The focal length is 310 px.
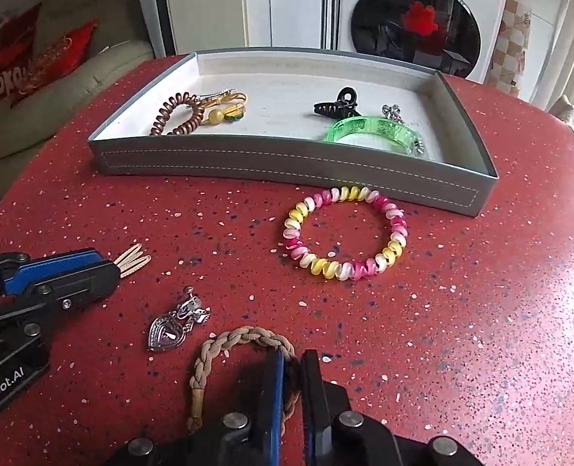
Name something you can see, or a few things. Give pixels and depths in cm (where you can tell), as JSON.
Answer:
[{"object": "grey tray", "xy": [287, 170], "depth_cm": 19.1}, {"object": "tan braided bracelet", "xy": [228, 345]}]

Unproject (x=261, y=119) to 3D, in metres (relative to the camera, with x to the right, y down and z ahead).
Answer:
(-0.022, -0.099, 0.253)

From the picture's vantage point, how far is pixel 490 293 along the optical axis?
14.6cm

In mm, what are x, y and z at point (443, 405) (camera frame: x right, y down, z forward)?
(72, 75, 109)

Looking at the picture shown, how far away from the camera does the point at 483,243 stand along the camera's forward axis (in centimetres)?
16.9

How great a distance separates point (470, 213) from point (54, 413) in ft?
0.908

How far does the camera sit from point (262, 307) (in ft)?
0.471

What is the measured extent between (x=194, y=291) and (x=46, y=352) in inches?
3.23

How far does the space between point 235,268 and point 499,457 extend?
0.168m

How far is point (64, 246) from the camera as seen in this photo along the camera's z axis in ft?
0.574

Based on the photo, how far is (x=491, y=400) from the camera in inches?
4.21

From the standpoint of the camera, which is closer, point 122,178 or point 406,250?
point 406,250

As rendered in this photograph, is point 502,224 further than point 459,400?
Yes

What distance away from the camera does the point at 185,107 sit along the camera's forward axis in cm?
28.5

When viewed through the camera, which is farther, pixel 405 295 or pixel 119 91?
pixel 119 91

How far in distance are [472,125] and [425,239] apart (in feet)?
0.381

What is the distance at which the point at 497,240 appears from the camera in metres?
0.171

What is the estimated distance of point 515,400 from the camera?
0.344ft
